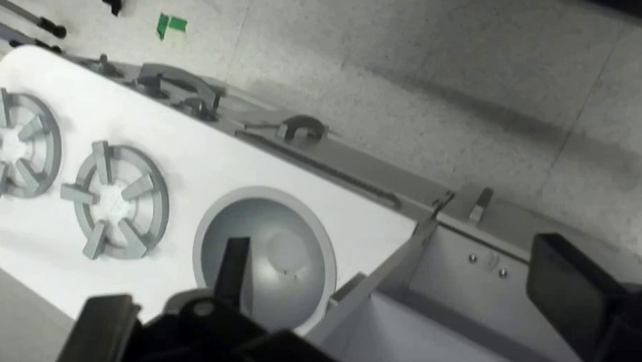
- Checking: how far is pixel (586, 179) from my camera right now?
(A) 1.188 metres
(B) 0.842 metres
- B
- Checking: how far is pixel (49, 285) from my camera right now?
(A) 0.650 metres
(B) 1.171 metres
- A
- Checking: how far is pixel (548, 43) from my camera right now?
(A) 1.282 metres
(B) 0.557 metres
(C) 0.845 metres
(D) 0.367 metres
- C
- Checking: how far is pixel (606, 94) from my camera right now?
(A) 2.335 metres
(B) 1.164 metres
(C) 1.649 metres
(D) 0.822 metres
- D
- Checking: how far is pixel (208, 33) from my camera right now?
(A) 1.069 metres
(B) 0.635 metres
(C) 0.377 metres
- A
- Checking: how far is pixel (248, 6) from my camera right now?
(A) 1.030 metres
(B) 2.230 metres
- A
